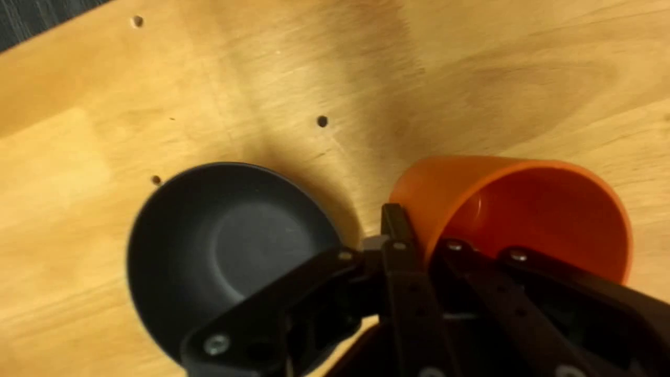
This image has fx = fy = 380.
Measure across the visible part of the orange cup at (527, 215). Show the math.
Physical size ≈ 10.0 cm
Edge pixels: (389, 200), (630, 227)
Size in the image = √((630 − 389)² + (227 − 200)²) = 243 px
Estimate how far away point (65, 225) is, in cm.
36.5
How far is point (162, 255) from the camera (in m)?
0.307
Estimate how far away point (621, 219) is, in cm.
13.7
